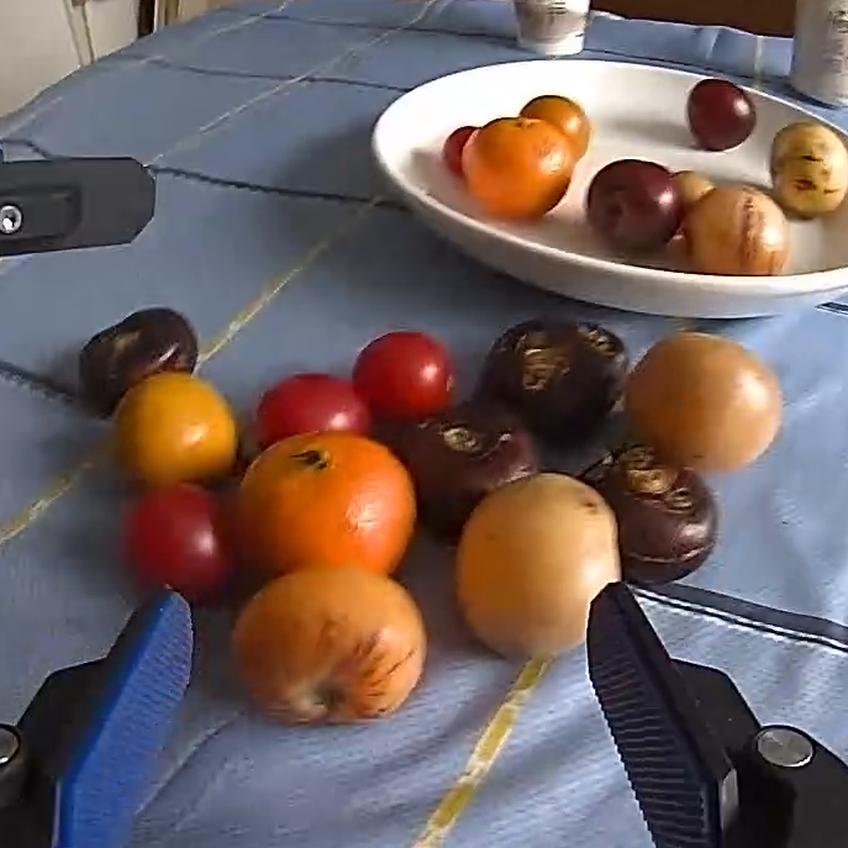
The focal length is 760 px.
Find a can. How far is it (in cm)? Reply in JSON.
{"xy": [836, 40], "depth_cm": 43.1}
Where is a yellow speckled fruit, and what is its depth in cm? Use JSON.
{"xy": [809, 166], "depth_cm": 29.7}
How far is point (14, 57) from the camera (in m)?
1.30
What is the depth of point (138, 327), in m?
0.26
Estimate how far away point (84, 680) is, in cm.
8.9
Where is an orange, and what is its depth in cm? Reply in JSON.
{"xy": [516, 166], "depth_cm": 29.7}
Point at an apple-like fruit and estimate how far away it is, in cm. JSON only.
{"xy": [330, 644], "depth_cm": 14.8}
